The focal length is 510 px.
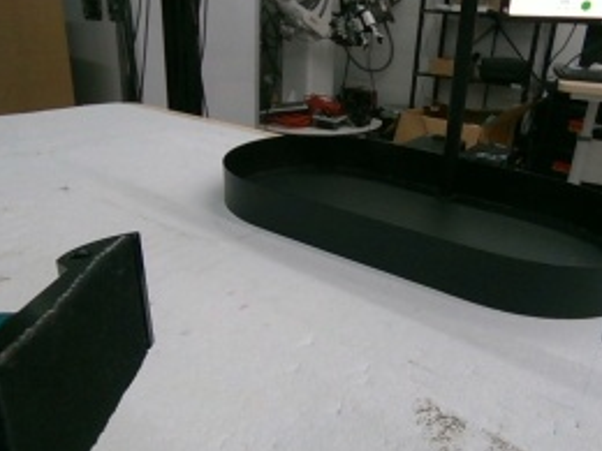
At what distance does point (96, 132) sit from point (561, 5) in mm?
1516

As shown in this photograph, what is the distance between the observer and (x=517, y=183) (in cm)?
36.9

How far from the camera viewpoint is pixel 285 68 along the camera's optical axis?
136.58 inches

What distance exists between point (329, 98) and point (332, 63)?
23.7 centimetres

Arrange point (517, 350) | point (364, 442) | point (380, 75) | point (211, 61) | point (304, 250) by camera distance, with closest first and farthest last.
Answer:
point (364, 442), point (517, 350), point (304, 250), point (211, 61), point (380, 75)

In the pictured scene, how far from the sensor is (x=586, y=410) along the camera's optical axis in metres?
0.182

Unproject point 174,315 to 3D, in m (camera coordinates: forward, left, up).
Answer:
(0.235, 0.058, -0.042)

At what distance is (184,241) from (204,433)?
0.515ft

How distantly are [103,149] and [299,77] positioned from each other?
3.065m

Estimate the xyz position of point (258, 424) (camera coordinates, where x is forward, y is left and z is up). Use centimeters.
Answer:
(17.4, 1.5, -6.9)

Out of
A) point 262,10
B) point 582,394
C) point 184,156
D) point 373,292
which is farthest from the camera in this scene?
point 262,10

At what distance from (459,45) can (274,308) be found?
0.234 meters

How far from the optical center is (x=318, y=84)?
346.0 centimetres

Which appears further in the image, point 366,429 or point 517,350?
point 517,350

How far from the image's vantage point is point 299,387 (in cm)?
19.3

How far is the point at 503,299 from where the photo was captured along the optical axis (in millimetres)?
246

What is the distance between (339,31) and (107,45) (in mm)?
1503

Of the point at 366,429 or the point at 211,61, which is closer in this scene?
the point at 366,429

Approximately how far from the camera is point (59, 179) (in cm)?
41.5

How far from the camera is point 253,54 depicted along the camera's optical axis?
276.0 cm

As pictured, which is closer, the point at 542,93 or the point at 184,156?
the point at 184,156

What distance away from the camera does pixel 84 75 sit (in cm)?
259.0

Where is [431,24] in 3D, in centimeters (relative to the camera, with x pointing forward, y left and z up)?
(336.4, -88.3, 135.7)
